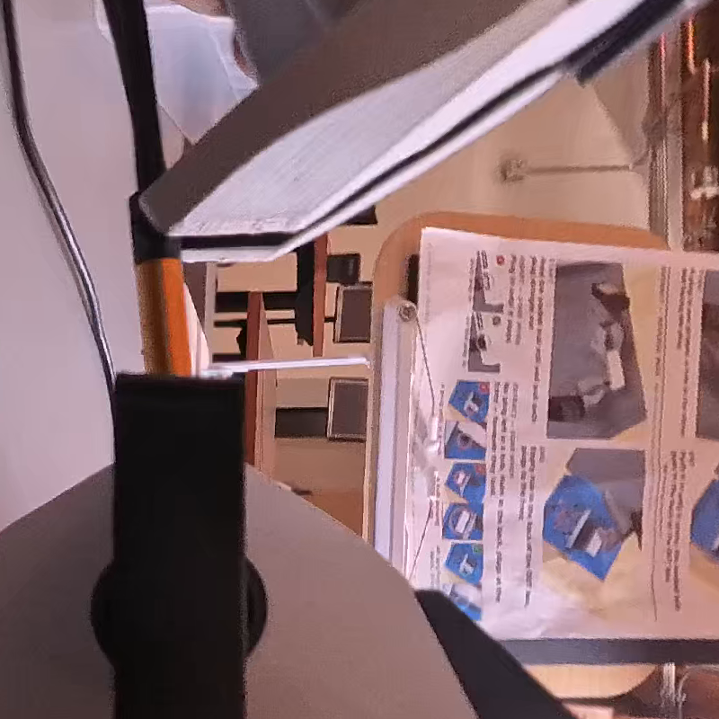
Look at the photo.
the printed instruction sheet at (625, 446) compared to the surface at (668, 11), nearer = The surface at (668, 11)
the hub at (177, 548) depth from viewpoint = 0.065m
the orange plug at (163, 315) distance from viewpoint = 0.104m
the surface at (672, 130) depth estimate = 5.161m
the surface at (329, 152) depth from viewpoint = 0.107m
foreground pick, the surface at (401, 54) vs the surface at (501, 495) = The surface at (401, 54)
estimated 3D distance, the printed instruction sheet at (625, 446) to the orange plug at (163, 315) = 0.536m
the surface at (401, 54) / the hub at (177, 548) distance = 0.068m
